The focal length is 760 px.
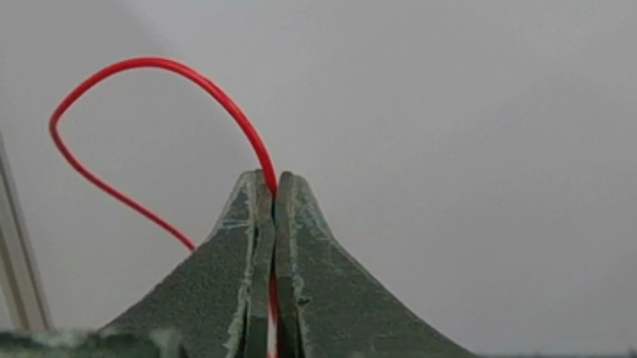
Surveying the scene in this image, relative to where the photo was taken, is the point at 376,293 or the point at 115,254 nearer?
the point at 376,293

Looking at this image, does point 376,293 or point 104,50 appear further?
point 104,50

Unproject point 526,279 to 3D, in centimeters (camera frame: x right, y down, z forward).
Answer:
(20.7, 9.9, 79.0)

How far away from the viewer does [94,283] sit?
32.47 inches

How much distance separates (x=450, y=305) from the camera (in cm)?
81.0

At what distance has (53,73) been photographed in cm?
71.2

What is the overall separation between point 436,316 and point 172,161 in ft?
1.041

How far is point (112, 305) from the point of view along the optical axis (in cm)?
83.7

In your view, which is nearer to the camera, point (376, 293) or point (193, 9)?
point (376, 293)

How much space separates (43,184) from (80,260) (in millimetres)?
94

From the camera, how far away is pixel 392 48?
684 mm

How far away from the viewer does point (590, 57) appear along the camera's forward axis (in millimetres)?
680

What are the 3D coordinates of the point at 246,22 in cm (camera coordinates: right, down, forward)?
(-6.6, -14.3, 68.0)

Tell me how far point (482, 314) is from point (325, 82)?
0.987ft

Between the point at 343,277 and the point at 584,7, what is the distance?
63.1cm

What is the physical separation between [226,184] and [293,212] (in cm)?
64.5

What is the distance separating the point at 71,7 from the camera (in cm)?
68.0

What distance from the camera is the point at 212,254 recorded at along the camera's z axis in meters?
0.099

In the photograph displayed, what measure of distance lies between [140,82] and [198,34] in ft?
0.252

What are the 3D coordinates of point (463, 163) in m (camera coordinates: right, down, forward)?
(0.136, -0.017, 0.734)

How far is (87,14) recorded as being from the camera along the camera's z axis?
683 mm

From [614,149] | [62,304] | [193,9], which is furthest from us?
[62,304]

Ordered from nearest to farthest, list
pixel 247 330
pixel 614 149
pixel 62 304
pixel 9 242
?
pixel 247 330 → pixel 614 149 → pixel 9 242 → pixel 62 304
